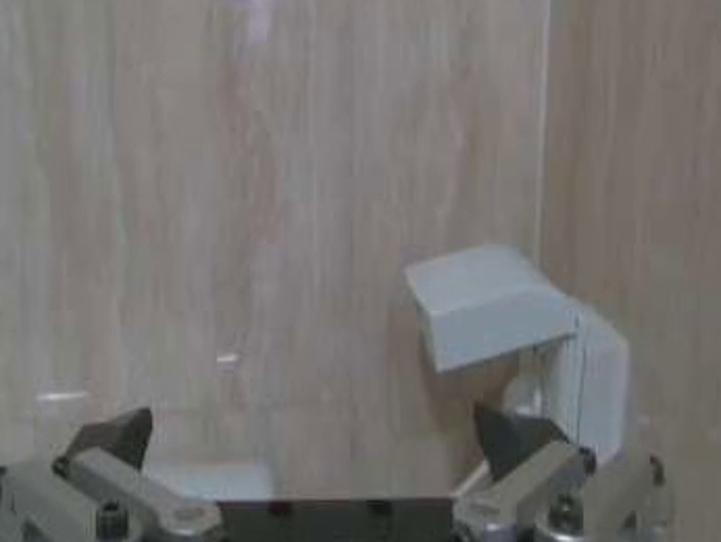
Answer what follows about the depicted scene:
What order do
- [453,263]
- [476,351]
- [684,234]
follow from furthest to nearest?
[453,263] → [476,351] → [684,234]

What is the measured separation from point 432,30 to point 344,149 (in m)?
0.111

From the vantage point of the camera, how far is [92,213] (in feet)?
1.886

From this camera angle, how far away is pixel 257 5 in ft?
1.878

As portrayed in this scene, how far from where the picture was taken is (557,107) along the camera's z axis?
0.617 metres

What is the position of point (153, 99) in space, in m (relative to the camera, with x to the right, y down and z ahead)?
(-0.180, -0.112, 0.568)

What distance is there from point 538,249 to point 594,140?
11.5cm

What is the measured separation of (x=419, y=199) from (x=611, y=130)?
169 millimetres

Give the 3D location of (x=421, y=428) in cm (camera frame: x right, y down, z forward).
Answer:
(5.7, 11.2, 67.0)

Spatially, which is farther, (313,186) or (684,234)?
(313,186)

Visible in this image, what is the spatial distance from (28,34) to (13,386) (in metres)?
0.235

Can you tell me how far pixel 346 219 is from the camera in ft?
2.041

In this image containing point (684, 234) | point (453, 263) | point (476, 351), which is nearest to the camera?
point (684, 234)

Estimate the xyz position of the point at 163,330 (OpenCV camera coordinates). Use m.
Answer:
(-0.180, 0.040, 0.606)

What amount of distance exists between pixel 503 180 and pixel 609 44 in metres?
0.139

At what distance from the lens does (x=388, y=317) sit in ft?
2.120

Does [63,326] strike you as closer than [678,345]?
No

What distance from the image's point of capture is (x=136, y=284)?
59.4 cm

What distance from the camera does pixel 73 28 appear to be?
21.44 inches

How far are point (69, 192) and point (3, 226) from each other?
0.203 ft

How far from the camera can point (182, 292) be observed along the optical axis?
60.4 centimetres

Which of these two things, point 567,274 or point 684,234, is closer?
point 684,234

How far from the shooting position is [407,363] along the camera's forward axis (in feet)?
2.157
